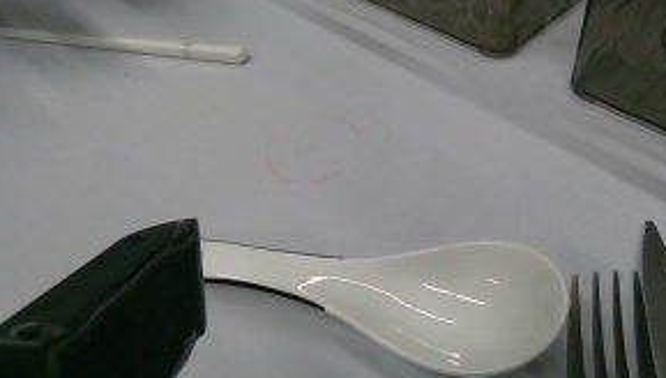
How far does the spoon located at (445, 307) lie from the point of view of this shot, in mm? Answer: about 144 mm
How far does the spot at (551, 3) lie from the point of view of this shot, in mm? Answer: about 229 mm
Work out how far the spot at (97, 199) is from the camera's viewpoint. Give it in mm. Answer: about 214 mm
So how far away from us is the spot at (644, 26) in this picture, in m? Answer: about 0.164 m
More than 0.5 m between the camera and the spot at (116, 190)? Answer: no
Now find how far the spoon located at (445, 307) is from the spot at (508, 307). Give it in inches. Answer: about 0.7 in
